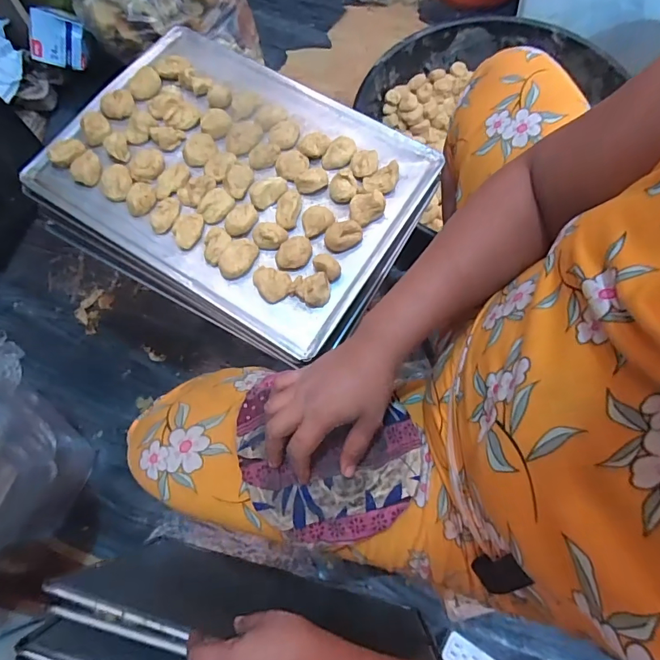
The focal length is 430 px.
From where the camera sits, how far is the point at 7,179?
85.3cm

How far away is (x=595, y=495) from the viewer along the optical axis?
203mm

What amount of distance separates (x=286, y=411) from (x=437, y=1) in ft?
3.964

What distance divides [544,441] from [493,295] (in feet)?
0.652

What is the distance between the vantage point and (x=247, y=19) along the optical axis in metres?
1.048

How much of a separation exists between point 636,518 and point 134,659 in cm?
49.0

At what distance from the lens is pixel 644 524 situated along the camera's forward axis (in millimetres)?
182

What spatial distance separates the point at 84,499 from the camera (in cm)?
77.5

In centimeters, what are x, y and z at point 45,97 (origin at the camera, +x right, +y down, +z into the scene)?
(-65.9, -53.7, 100.5)

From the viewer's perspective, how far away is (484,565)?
383mm

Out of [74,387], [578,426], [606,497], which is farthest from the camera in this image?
[74,387]

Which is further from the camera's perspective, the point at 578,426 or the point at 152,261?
the point at 152,261

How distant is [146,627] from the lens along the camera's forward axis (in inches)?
16.82

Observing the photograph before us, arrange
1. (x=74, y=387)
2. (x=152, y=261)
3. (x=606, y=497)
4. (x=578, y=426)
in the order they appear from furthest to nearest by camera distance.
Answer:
1. (x=74, y=387)
2. (x=152, y=261)
3. (x=578, y=426)
4. (x=606, y=497)

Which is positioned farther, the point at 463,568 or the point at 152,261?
the point at 152,261

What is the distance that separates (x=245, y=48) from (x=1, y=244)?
710 millimetres

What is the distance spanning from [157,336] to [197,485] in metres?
0.528

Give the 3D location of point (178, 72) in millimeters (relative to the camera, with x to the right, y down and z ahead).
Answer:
(-213, -364, 614)

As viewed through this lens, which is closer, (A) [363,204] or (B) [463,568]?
(B) [463,568]

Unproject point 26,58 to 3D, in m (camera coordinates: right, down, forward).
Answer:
(-0.677, -0.607, 0.970)

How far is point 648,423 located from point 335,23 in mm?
1282

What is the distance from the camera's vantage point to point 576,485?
21.2cm

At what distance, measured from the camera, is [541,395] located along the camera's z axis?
0.829ft
